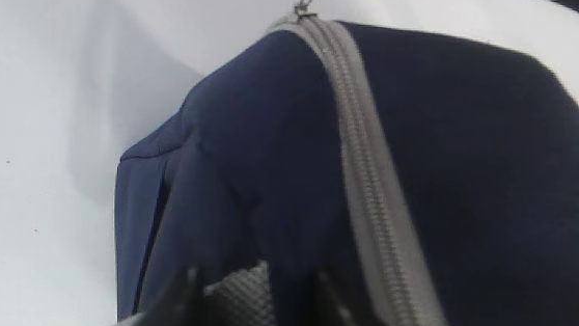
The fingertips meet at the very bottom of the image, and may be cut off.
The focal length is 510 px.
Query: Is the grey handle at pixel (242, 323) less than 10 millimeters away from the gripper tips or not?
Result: no
